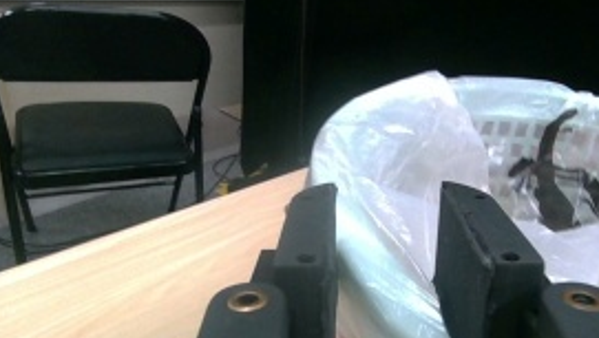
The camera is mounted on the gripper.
Which is the more faraway one, the spot at (379, 12) or the spot at (43, 177)? Reply in plain English.
Answer:
Given the spot at (379, 12) and the spot at (43, 177), the farther one from the lens is the spot at (379, 12).
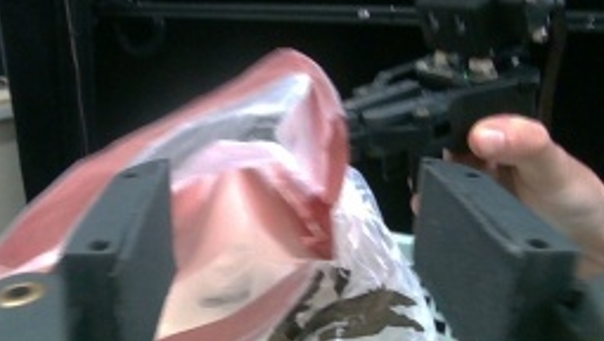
Which is the more faraway one, the spot at (93, 55) or the spot at (534, 39)? Reply in plain English.
Answer:
Given the spot at (93, 55) and the spot at (534, 39), the farther one from the lens is the spot at (93, 55).
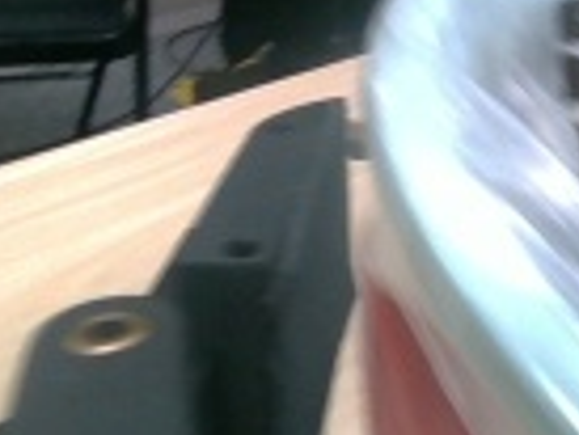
Which is the more faraway one, the spot at (331, 10) or the spot at (48, 57)? Reply in plain English.
Answer:
Given the spot at (331, 10) and the spot at (48, 57), the farther one from the lens is the spot at (331, 10).
